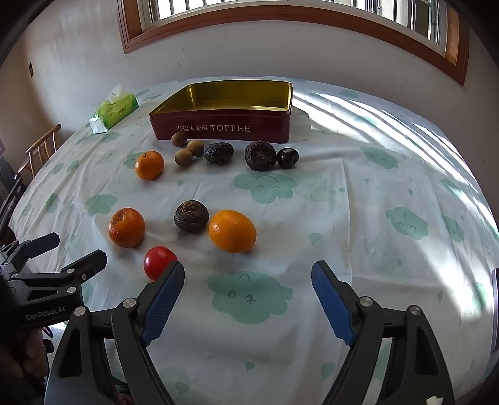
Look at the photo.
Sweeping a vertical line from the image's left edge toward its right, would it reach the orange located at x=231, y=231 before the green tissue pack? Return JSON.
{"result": "no"}
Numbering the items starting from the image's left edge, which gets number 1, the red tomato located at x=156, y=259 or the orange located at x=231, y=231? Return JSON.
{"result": "the red tomato"}
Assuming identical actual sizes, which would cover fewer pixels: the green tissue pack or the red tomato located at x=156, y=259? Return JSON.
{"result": "the green tissue pack"}
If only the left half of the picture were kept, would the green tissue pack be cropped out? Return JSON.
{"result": "no"}
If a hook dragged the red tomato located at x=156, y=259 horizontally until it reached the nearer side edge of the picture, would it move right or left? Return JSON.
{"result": "left"}
